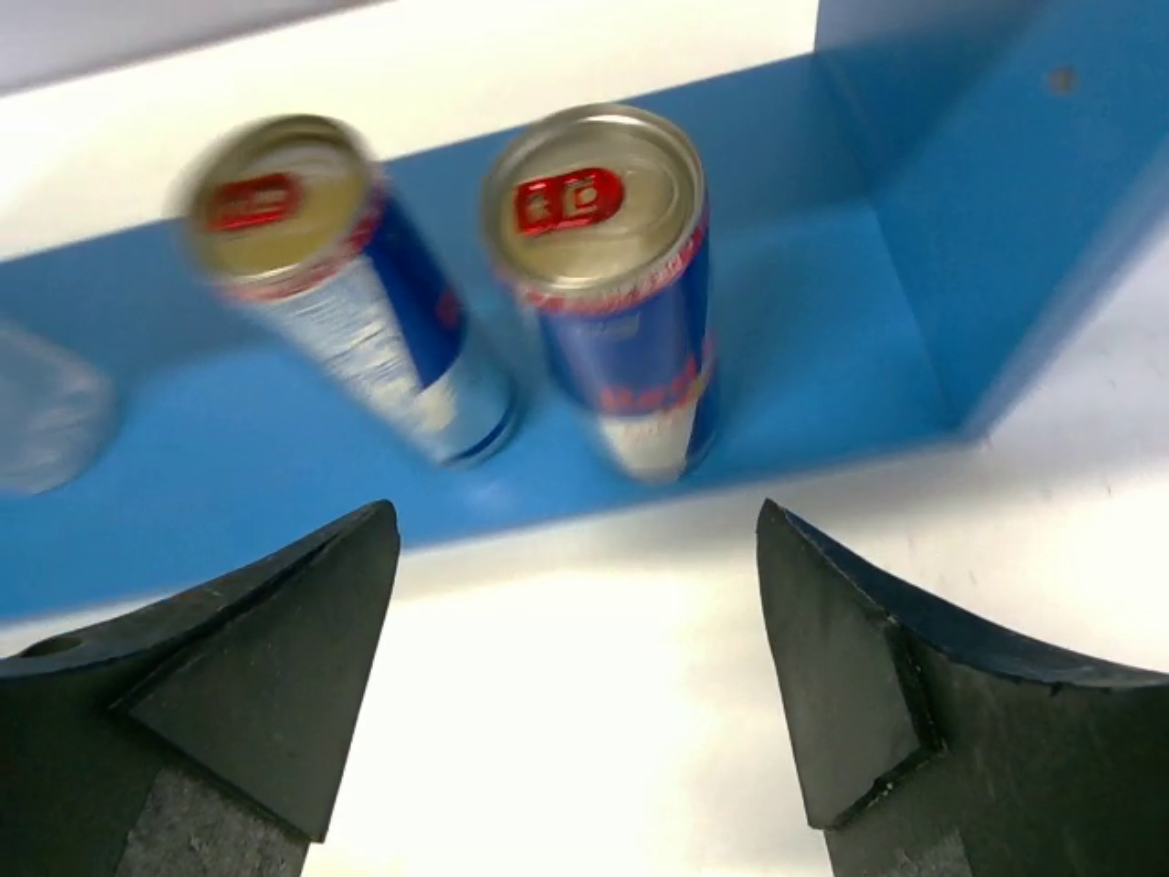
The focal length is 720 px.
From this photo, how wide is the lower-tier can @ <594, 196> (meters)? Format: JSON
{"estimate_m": 0.044}
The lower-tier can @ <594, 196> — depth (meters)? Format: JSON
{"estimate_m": 0.154}
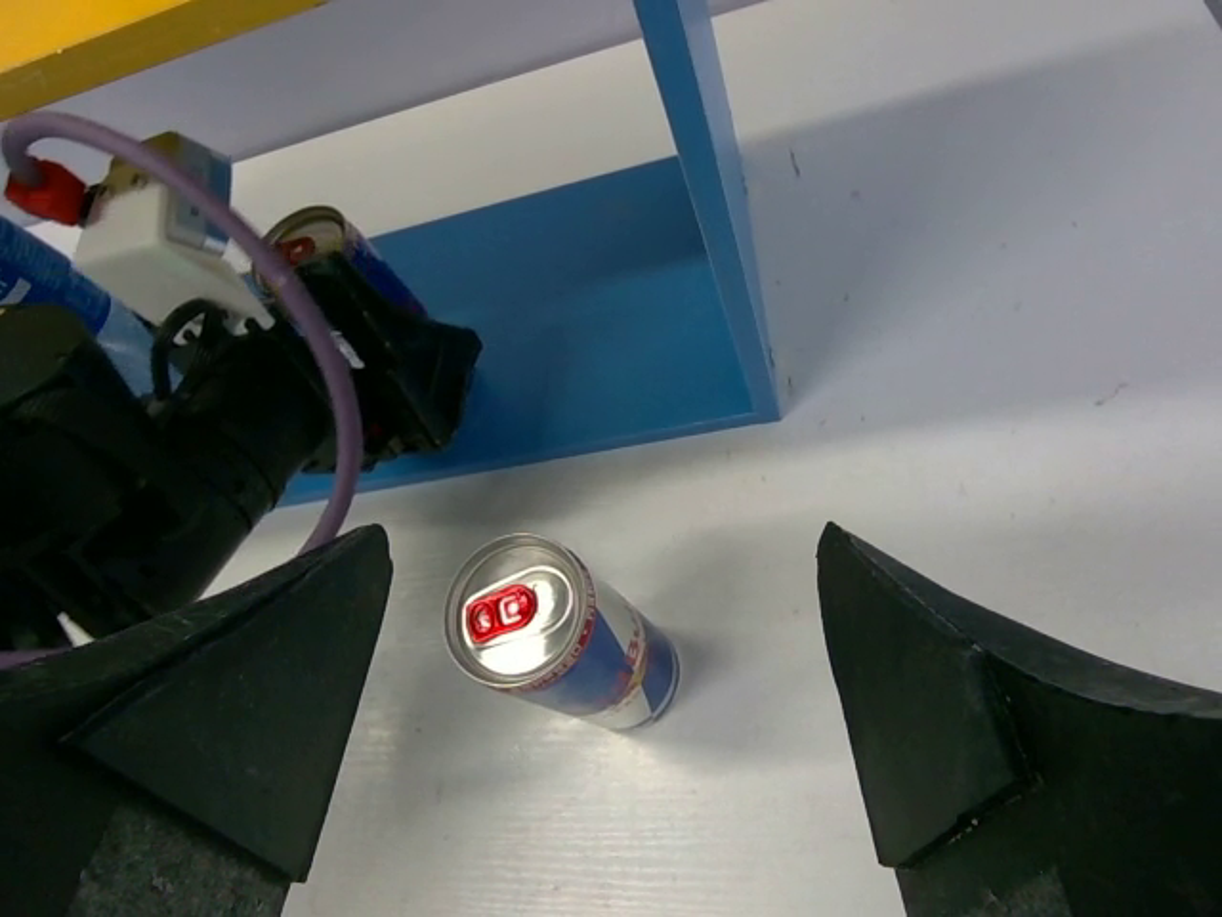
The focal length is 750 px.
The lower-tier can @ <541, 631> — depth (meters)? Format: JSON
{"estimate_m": 0.241}
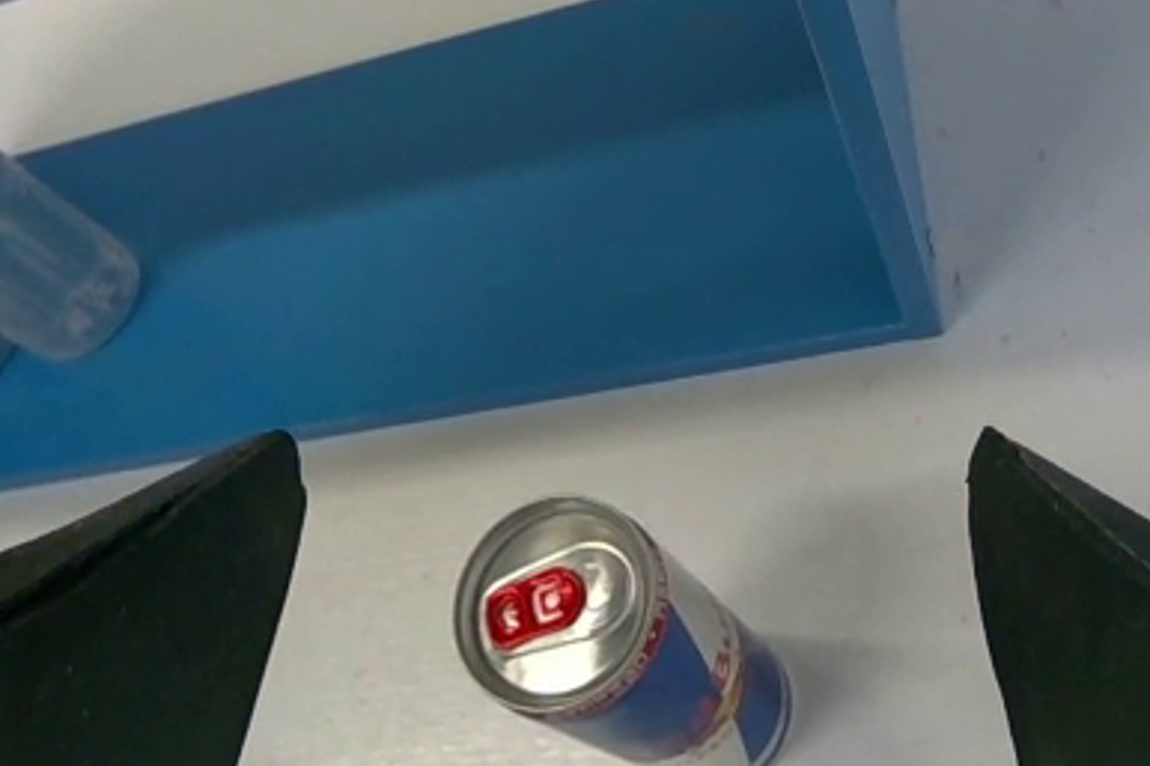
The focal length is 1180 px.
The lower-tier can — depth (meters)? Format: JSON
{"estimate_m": 0.266}
